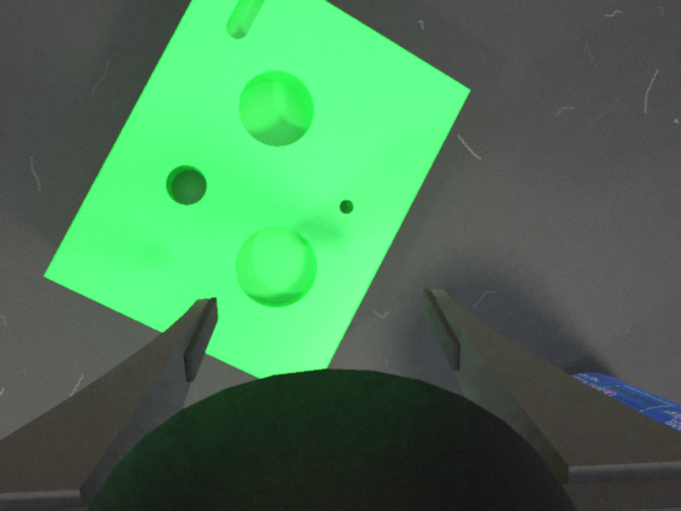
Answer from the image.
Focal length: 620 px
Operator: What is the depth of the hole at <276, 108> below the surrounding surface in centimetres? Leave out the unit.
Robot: 1.6
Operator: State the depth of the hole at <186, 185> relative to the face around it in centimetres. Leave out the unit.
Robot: 2.0
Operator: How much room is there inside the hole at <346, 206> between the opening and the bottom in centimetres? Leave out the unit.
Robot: 0.9
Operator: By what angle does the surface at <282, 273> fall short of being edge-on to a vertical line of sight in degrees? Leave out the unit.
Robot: 90
